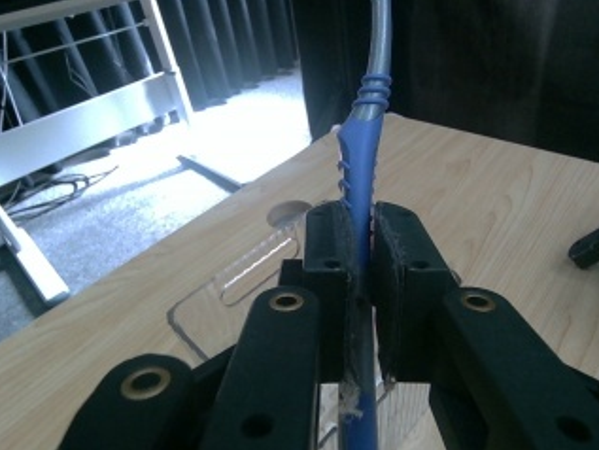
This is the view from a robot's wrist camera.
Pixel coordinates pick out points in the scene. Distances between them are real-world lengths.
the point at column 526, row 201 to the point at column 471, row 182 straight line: 58 mm
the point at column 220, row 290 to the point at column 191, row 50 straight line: 2244 mm
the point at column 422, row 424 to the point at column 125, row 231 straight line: 1482 mm
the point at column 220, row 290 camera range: 205 mm
